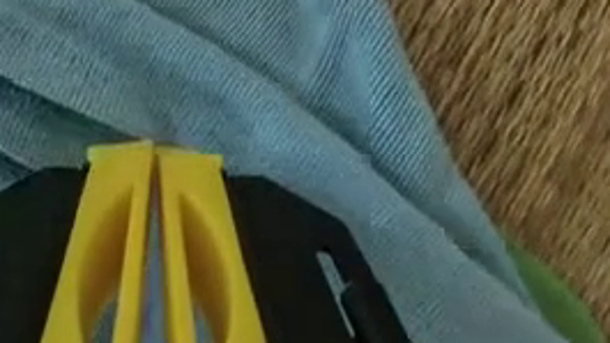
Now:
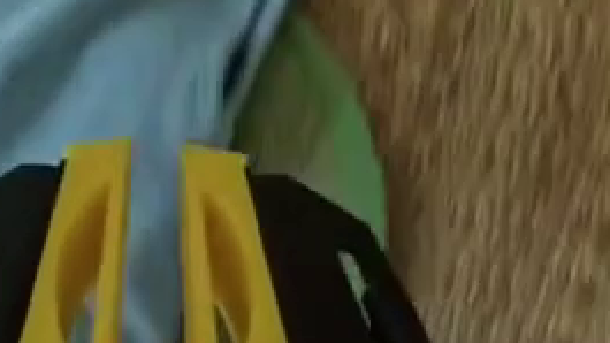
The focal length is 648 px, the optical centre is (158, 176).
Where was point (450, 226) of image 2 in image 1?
out of view
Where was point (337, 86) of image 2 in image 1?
out of view
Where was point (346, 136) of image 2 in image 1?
out of view
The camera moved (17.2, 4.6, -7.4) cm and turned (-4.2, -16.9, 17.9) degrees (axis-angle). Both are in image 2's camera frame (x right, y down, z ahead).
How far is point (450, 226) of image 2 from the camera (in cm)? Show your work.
Match in image 1: out of view, so can't triangulate
Depth by eye: about 20.0 cm
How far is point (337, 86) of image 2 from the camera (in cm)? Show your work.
Match in image 1: out of view, so can't triangulate
Depth by eye: about 20.8 cm
